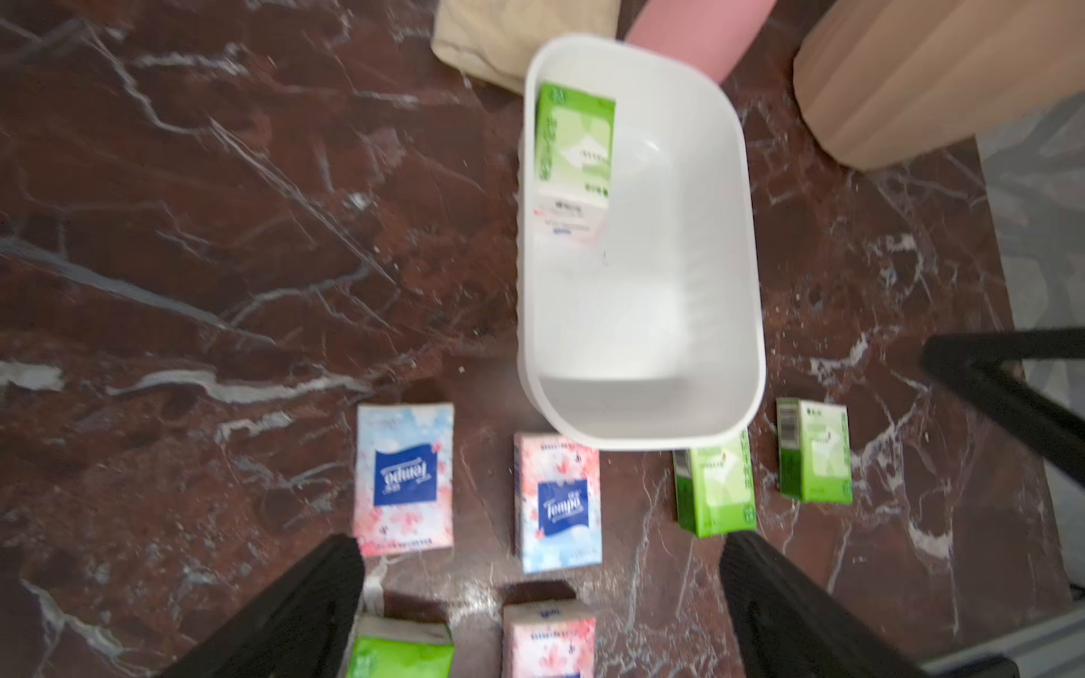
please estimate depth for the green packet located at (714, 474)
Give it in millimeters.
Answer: 267 millimeters
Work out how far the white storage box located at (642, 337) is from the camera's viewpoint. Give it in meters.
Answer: 0.296 meters
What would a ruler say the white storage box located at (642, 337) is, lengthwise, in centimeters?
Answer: 24.6 centimeters
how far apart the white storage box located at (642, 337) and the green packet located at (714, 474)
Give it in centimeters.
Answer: 10.4 centimeters
